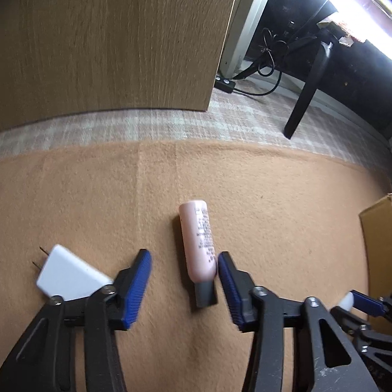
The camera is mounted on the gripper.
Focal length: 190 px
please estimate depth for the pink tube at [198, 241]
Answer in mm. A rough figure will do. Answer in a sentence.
It's 115 mm away.
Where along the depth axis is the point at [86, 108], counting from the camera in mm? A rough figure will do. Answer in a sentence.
I'd estimate 164 mm.
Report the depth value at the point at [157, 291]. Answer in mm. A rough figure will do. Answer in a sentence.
I'd estimate 112 mm.
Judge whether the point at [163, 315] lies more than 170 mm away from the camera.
Nope.
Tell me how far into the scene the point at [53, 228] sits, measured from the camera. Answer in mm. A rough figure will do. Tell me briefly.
About 111 mm.
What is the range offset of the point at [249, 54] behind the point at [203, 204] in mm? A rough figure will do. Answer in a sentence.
The point at [249, 54] is 92 mm farther back.
